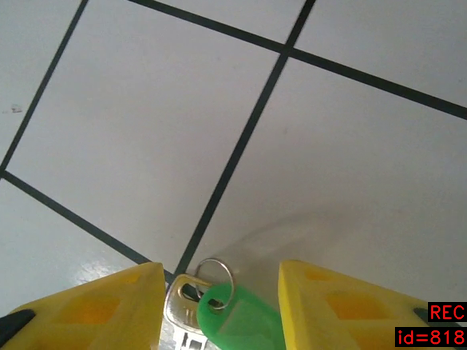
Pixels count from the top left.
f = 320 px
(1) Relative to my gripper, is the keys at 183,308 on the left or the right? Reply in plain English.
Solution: The keys at 183,308 are positioned to the gripper's left.
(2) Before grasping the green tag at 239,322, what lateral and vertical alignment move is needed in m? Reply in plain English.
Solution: Lining up the fingers on the green tag at 239,322 means moving them 0.007 metres right and 0.029 metres down.
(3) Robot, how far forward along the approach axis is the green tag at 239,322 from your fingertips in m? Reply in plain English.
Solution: The approach-axis offset between the TCP and the green tag at 239,322 is 0.007 metres.
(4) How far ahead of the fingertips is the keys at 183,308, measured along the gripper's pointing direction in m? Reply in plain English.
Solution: For the fingertips to be even with the keys at 183,308, the arm must advance 0.014 metres.
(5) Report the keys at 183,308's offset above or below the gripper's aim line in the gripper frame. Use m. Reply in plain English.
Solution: In the wrist camera image, the vertical offset of the keys at 183,308 from the gripper's pointing line is 0.032 metres down.
